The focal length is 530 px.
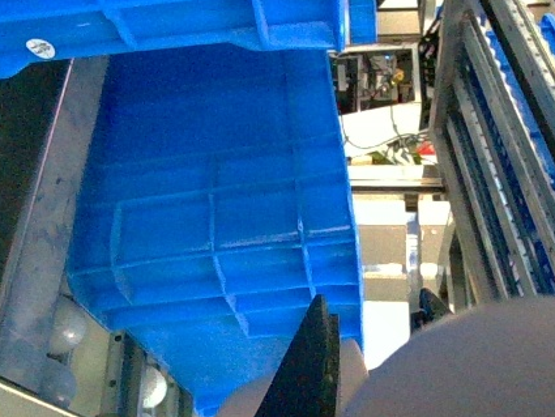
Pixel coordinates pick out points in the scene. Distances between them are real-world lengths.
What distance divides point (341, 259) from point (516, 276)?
0.759 meters

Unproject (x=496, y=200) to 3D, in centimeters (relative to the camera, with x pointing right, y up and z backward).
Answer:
(40.5, 1.4, -94.0)

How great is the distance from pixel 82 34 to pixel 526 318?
13.5 cm

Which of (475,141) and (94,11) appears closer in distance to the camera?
(94,11)

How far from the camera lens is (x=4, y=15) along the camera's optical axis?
17.2 centimetres

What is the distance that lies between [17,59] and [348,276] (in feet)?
0.643

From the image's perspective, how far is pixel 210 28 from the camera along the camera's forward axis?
14.8cm

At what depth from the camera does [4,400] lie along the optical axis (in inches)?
8.17

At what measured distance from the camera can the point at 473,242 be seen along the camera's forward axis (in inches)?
38.58

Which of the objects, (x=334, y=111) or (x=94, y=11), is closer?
(x=94, y=11)

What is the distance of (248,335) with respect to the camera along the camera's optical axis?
0.326 meters

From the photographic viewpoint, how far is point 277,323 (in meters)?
0.322

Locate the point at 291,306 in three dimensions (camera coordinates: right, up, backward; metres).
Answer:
(0.009, -0.059, -0.319)

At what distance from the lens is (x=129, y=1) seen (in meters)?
0.169

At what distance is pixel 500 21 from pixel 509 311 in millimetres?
924

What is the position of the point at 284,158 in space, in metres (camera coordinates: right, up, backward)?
(0.004, 0.029, -0.302)

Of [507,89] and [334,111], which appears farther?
[507,89]

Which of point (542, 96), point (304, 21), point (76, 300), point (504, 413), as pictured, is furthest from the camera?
point (542, 96)

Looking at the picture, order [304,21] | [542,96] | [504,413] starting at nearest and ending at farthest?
1. [504,413]
2. [304,21]
3. [542,96]

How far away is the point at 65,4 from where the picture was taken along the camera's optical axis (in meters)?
0.167

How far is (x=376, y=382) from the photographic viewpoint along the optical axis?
69 mm

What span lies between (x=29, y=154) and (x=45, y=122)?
15 millimetres

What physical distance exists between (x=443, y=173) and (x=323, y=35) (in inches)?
36.83
